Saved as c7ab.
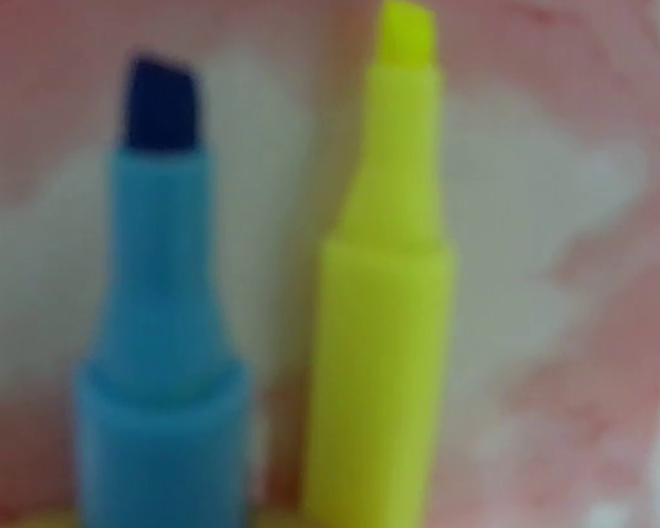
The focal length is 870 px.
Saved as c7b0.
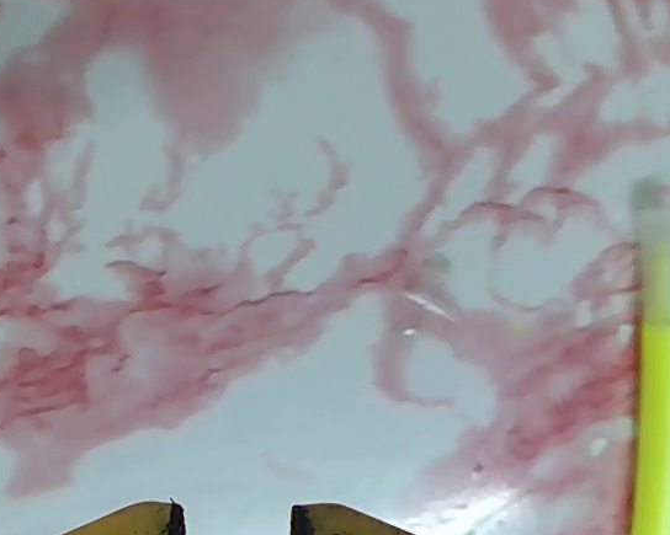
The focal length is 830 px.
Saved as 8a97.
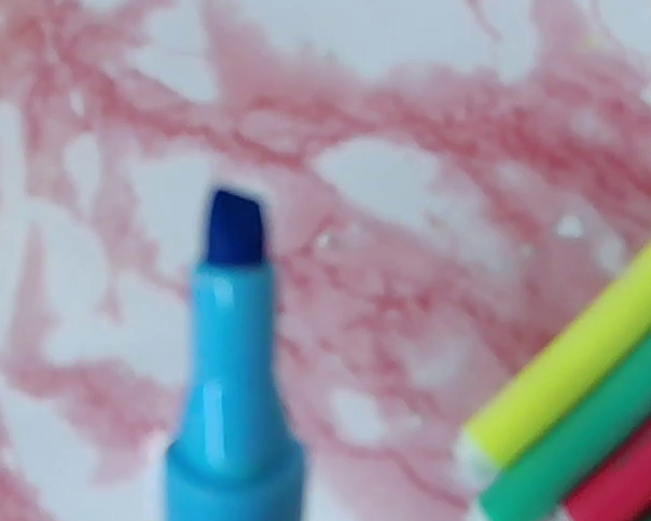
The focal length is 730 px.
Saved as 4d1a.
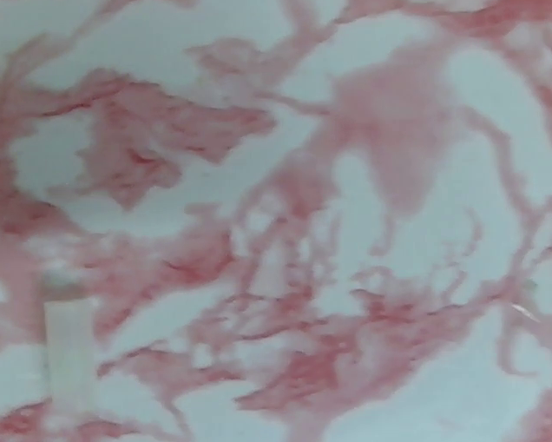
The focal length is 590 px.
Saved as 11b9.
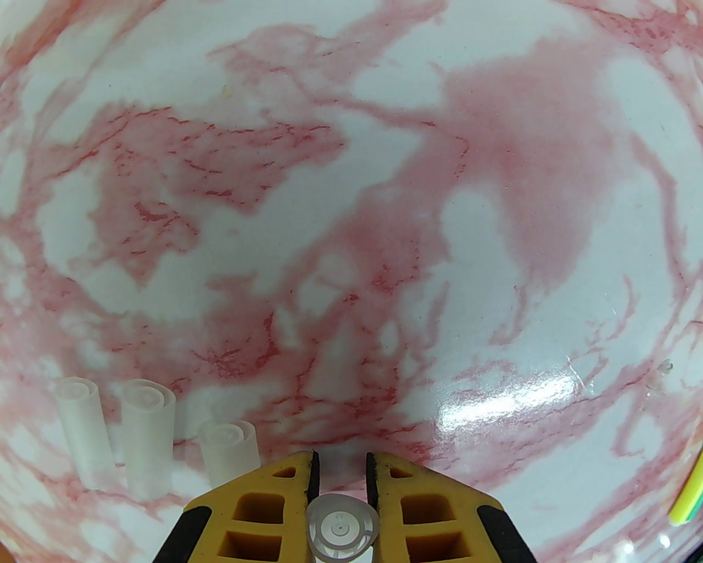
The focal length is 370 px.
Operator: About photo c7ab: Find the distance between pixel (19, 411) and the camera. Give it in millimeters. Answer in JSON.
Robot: {"value_mm": 89}
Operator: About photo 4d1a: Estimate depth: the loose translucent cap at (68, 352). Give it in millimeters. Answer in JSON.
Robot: {"value_mm": 182}
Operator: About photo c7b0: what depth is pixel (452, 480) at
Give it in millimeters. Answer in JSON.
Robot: {"value_mm": 234}
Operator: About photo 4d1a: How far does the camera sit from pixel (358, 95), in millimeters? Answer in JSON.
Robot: {"value_mm": 216}
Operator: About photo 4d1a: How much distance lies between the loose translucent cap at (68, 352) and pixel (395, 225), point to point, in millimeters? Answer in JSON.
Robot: {"value_mm": 125}
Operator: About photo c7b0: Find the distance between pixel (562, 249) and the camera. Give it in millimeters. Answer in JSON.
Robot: {"value_mm": 238}
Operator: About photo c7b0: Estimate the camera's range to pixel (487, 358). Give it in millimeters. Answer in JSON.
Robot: {"value_mm": 233}
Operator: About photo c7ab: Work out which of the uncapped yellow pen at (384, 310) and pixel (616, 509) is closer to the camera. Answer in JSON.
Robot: {"value": "uncapped yellow pen at (384, 310)"}
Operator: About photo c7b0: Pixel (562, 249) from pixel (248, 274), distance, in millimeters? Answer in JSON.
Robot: {"value_mm": 94}
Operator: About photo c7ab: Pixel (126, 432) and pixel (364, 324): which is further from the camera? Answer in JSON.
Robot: {"value": "pixel (364, 324)"}
